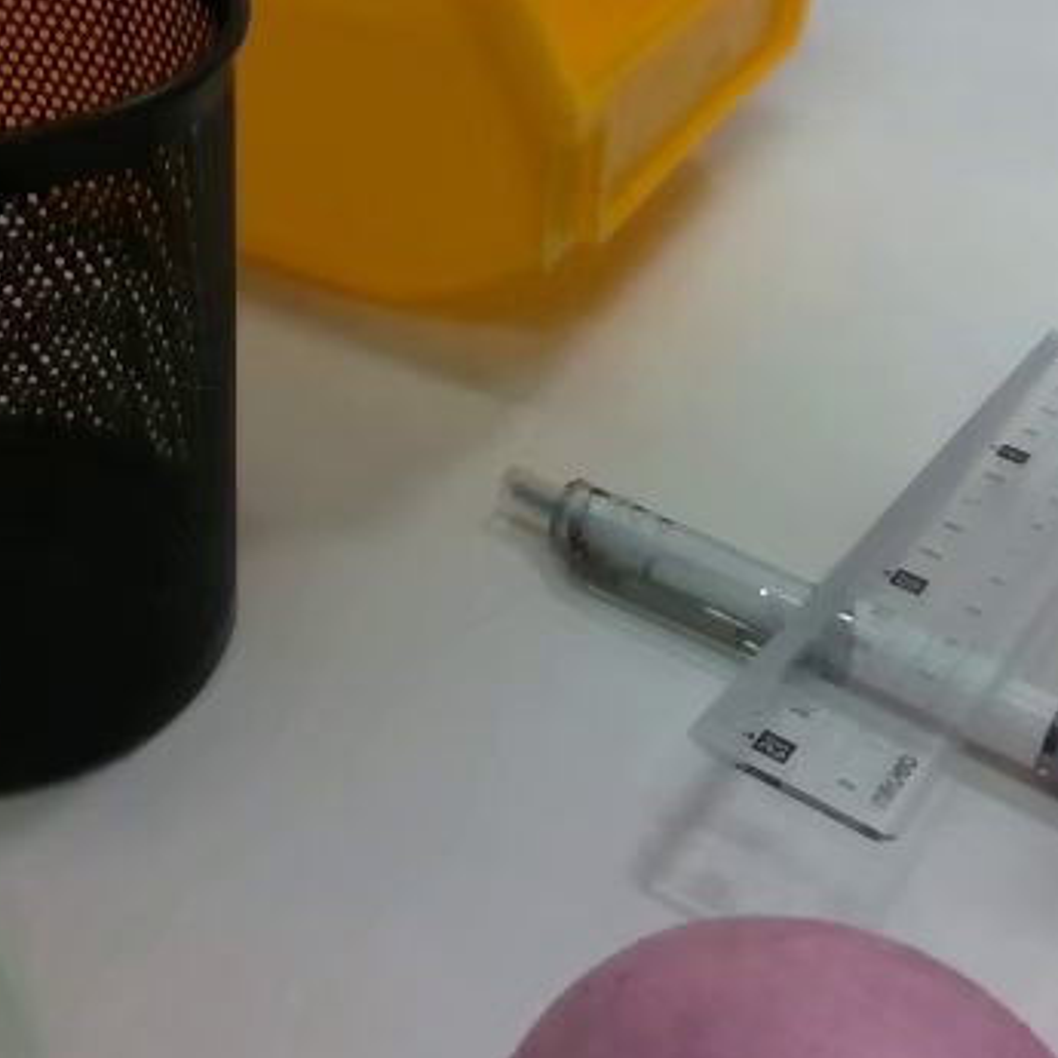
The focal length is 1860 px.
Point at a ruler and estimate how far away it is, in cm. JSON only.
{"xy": [847, 709], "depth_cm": 28.1}
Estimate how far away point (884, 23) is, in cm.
50.0
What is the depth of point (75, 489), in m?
0.245
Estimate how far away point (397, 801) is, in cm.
26.7
